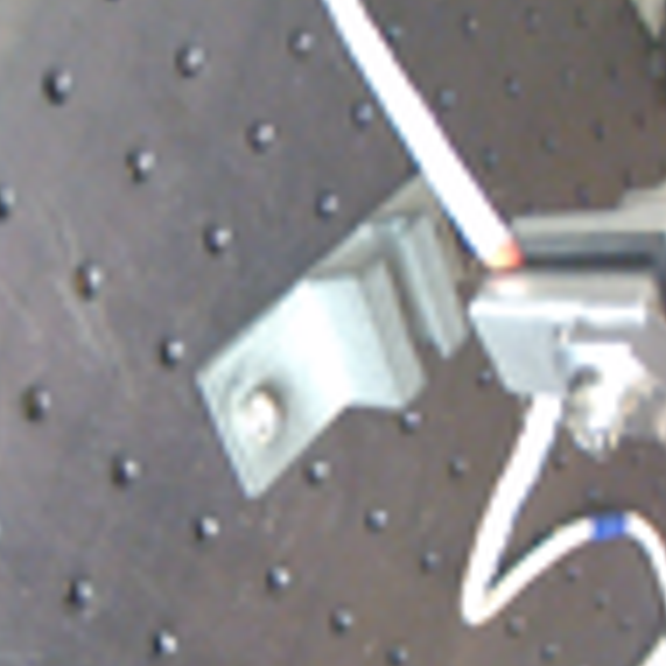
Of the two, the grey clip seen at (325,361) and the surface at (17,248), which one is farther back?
the grey clip seen at (325,361)
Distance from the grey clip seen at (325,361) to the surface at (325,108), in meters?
0.054 meters
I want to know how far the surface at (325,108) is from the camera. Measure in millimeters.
206 millimeters
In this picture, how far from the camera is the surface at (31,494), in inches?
6.2 inches
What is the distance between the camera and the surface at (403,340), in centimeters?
18.5 centimeters
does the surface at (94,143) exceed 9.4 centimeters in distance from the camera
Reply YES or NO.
YES
